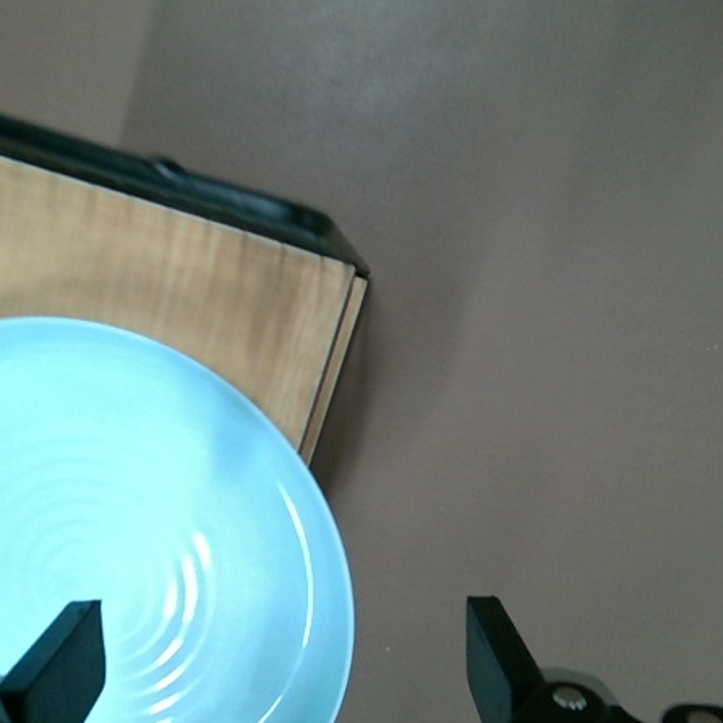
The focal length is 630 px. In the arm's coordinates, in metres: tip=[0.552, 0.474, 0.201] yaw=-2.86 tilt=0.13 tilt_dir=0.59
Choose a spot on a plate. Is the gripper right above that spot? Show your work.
Plate: pixel (33, 464)
Where the gripper would land: (301, 563)
Offset right in the picture ~ -0.086 m
Offset up in the picture ~ 0.029 m
Picture right, in the arm's axes = (cos(yaw), sin(yaw)) = (cos(-2.86), sin(-2.86)) = (-0.961, -0.278)
Picture up, in the arm's axes = (-sin(yaw), cos(yaw)) = (0.278, -0.961)
Move = offset right * picture right + offset up * picture up = -0.086 * (-0.961, -0.278) + 0.029 * (0.278, -0.961) = (0.091, -0.004) m
New position = tip + move = (0.552, 0.474) + (0.091, -0.004) = (0.643, 0.470) m
Length of the move = sqrt(0.091**2 + (-0.004)**2) = 0.091 m
Lined up (within 0.02 m)? 0.091 >= 0.02, so no
